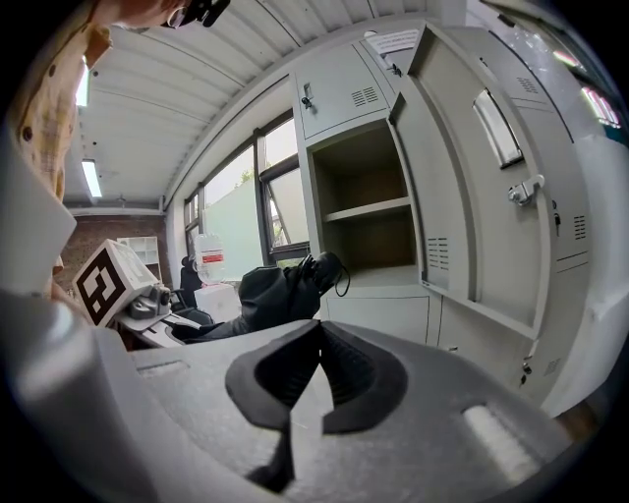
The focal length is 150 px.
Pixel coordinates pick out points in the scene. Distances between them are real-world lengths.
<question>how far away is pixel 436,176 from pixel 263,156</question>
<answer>approximately 72.2 inches</answer>
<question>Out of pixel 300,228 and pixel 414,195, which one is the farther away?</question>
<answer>pixel 300,228</answer>
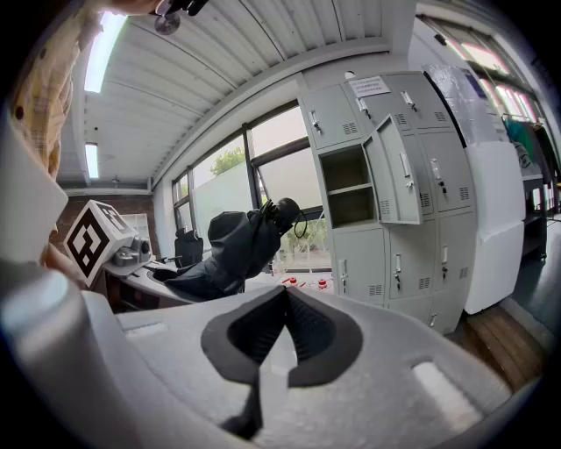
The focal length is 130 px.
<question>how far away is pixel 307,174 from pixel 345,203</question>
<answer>approximately 26.7 inches</answer>
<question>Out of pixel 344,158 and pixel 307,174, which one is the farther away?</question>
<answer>pixel 307,174</answer>
